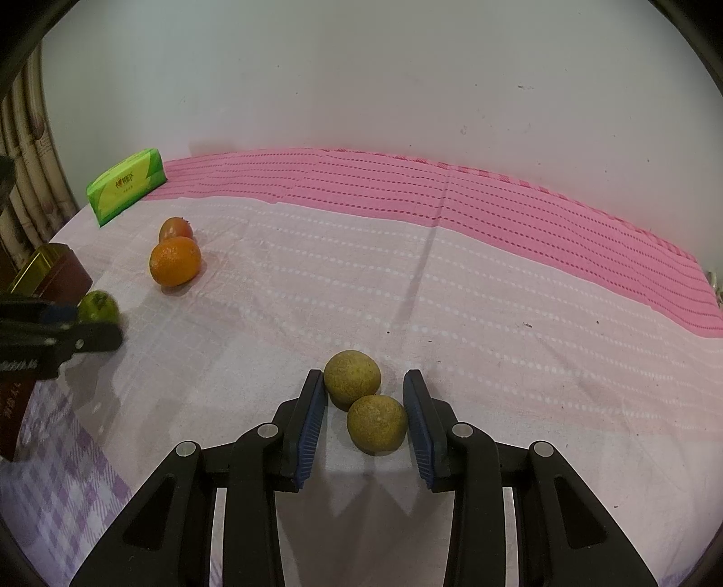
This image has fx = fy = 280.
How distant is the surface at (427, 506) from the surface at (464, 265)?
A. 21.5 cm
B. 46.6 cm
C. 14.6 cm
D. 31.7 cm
C. 14.6 cm
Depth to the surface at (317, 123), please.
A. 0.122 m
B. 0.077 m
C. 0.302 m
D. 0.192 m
C. 0.302 m
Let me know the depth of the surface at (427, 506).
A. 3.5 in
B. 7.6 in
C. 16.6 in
A. 3.5 in
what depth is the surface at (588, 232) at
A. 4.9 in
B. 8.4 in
B. 8.4 in
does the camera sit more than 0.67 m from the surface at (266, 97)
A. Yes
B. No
B. No
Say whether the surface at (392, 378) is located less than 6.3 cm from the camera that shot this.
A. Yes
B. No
B. No
